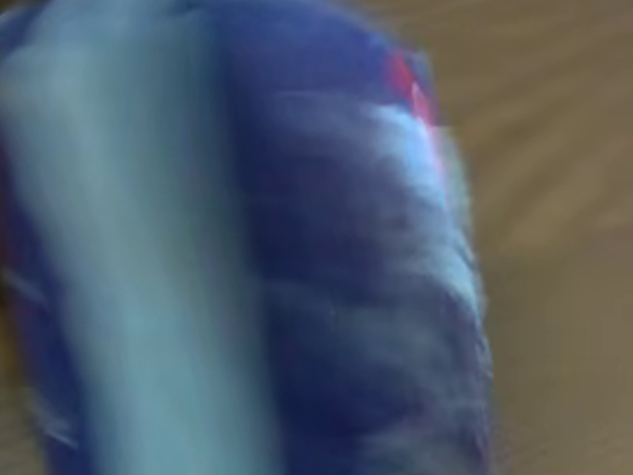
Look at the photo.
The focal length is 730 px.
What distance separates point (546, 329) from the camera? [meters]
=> around 0.296 m
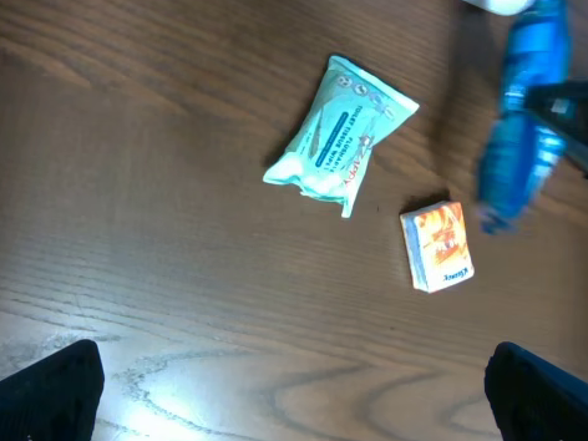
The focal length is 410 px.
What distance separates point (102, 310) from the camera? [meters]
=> around 0.308 m
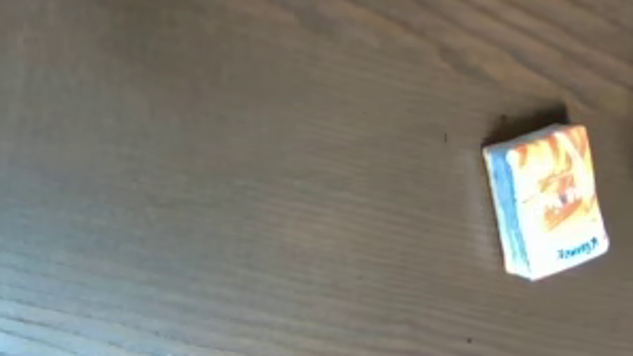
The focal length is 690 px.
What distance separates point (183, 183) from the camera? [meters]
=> around 0.333 m
